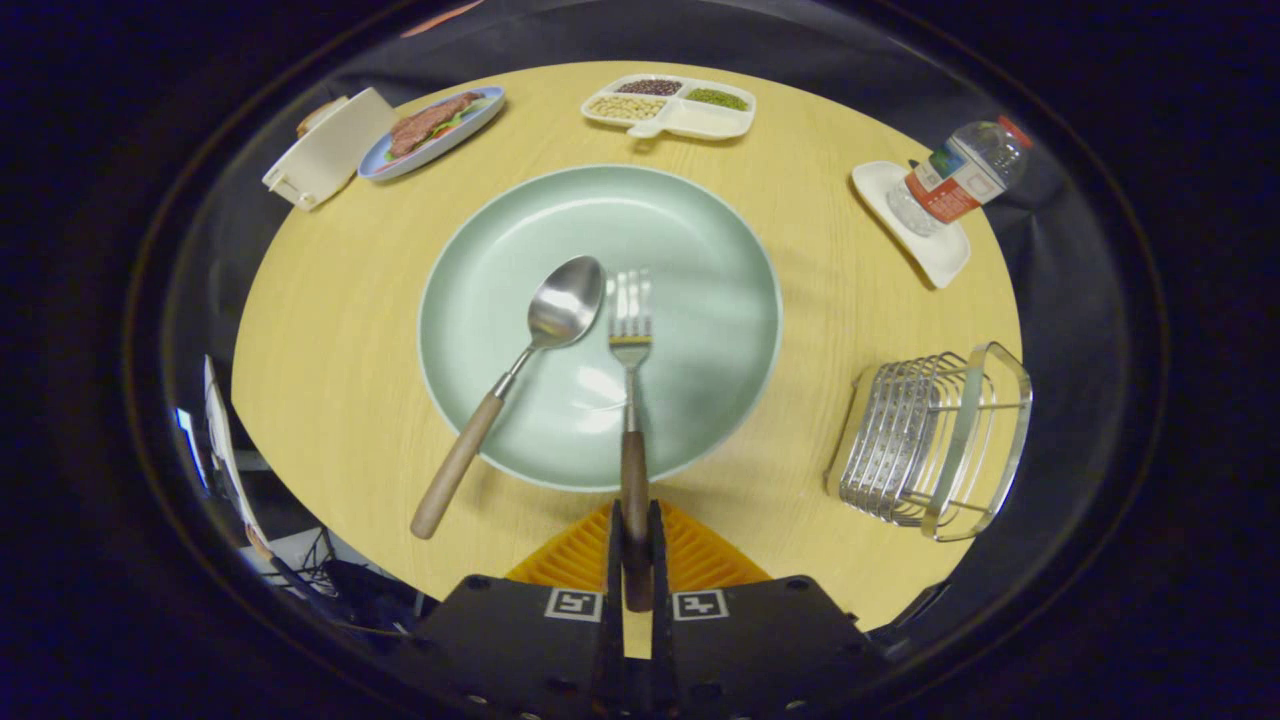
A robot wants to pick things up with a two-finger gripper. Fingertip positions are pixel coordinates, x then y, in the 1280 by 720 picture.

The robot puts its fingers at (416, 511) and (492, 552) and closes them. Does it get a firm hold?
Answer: No

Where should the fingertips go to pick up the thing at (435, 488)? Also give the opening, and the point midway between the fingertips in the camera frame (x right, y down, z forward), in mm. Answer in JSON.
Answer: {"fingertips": [[461, 425], [509, 455]], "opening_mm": 35, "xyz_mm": [-89, 47, 154]}

